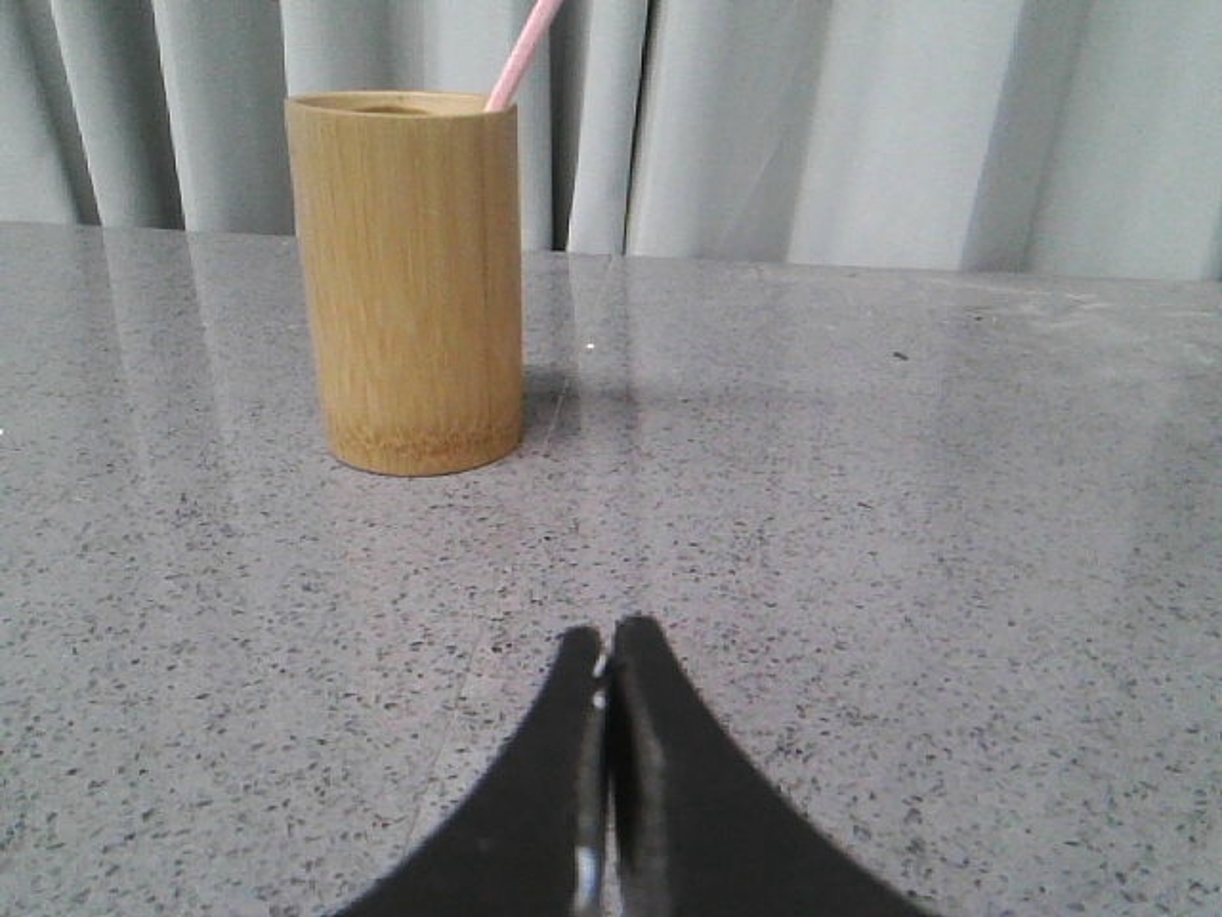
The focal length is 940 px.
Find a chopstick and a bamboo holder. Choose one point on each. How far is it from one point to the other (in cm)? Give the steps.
Chopstick: pixel (529, 50), depth ≈ 31.9 cm
Bamboo holder: pixel (405, 277), depth ≈ 31.7 cm
Difference across the image ≈ 8.7 cm
Depth difference = 31.9 − 31.7 = 0.2 cm
Total distance = √(difference across the image² + depth difference²) = √(8.7² + 0.2²) = 8.7 cm
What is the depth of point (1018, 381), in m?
0.47
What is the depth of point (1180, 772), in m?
0.23
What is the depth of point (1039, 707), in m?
0.24
